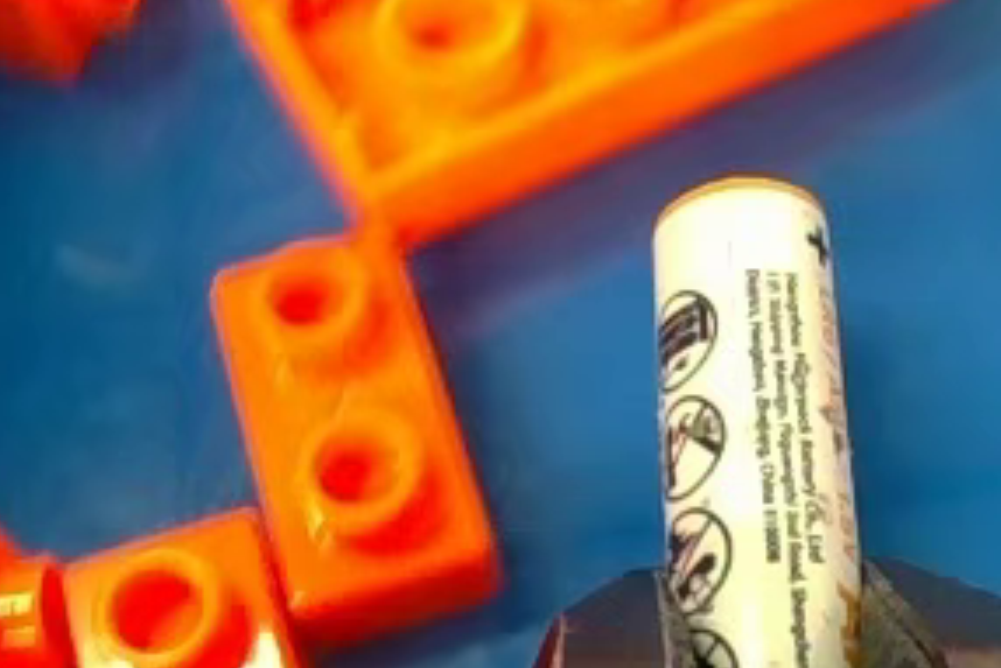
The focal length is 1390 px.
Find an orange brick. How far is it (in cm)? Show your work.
Location: (383, 540)
Opposite edges: (296, 247), (406, 623)
Size in the image = sqrt((406 - 296)^2 + (623 - 247)^2) = 392 px
Actual size ≈ 3.3 cm
Depth = focal length * actual size / size in the image = 1390 * 3.3 / 392 = 11.7 cm
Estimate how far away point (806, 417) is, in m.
0.107
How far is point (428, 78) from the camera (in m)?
0.123
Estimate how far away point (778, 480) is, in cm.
10.2
